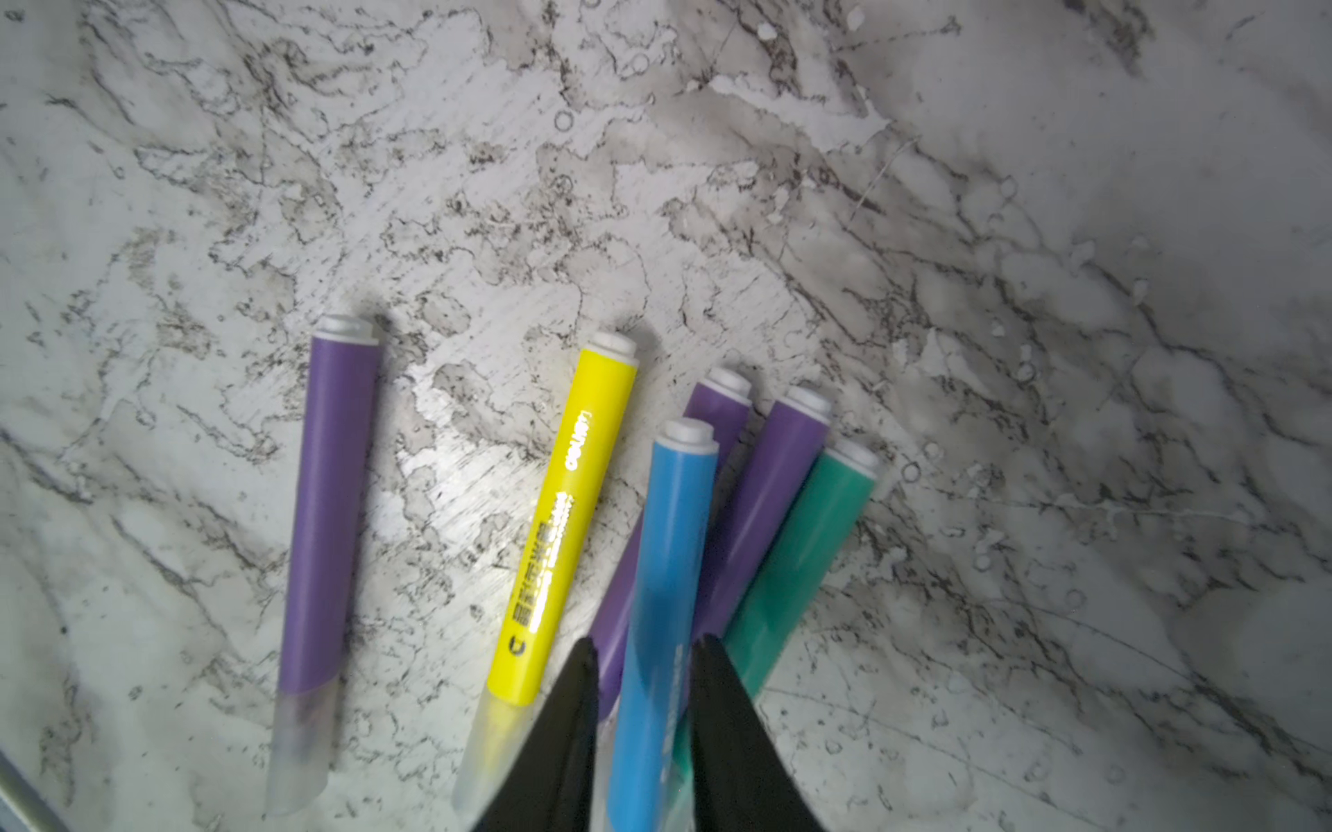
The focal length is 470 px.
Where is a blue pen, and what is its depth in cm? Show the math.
Position in the image: (687, 448)
Opposite edges: (630, 622), (689, 631)
Size in the image = sqrt((689 - 630)^2 + (631 - 622)^2) = 60 px
Real size: about 1.4 cm
Depth = focal length * real size / size in the image = 470 * 1.4 / 60 = 11.0 cm
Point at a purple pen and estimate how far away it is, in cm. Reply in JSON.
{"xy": [344, 351], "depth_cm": 12.2}
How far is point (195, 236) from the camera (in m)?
0.133
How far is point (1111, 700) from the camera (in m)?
0.138
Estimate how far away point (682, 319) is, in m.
0.132
